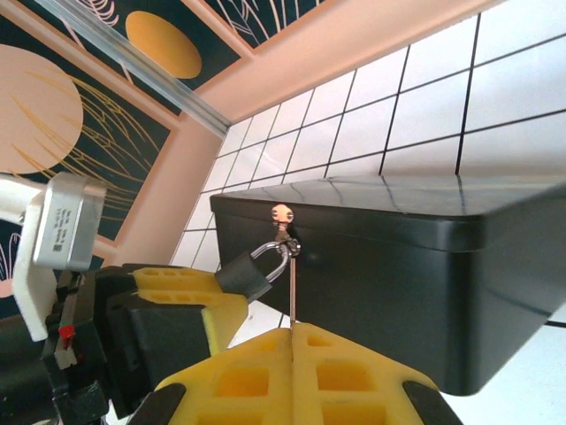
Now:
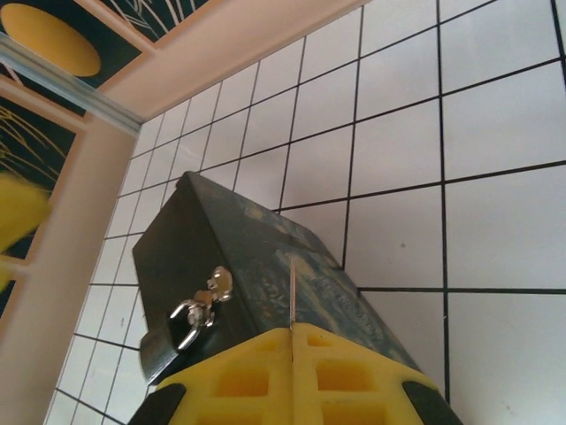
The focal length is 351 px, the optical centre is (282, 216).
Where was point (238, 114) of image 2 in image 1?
[329, 120]
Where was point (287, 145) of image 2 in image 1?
[382, 153]
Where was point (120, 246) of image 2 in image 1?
[198, 239]
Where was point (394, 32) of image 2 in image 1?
[518, 39]
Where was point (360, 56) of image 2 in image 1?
[473, 64]
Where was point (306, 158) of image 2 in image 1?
[402, 168]
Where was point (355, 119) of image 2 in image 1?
[464, 130]
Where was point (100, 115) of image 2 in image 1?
[193, 115]
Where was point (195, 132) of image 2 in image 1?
[283, 136]
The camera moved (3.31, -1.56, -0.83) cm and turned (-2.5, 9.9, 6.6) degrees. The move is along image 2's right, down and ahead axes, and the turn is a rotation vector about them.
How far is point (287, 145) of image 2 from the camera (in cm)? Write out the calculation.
In image 1: (382, 153)
Lens distortion: small
Corrected for the turn = (382, 153) rotated by (2.5, -9.9, -6.6) degrees = (311, 132)
Disparity in x = 311 - 287 = 24 px
Pixels from centre = 311 - 282 = 29 px
Depth = (focal length × move right - pixels from centre × move ahead) / disparity = (351 × 3.31 - 29 × (-0.83)) / 24 = (1161.81 - (-24.07)) / 24 = 1185.88 / 24 = 49.4 cm
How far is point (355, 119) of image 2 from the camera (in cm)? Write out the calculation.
In image 1: (464, 130)
Lens distortion: small
Corrected for the turn = (464, 130) rotated by (2.5, -9.9, -6.6) degrees = (384, 104)
Disparity in x = 384 - 355 = 29 px
Pixels from centre = 384 - 282 = 102 px
Depth = (focal length × move right - pixels from centre × move ahead) / disparity = (351 × 3.31 - 102 × (-0.83)) / 29 = (1161.81 - (-84.66)) / 29 = 1246.47 / 29 = 43.0 cm
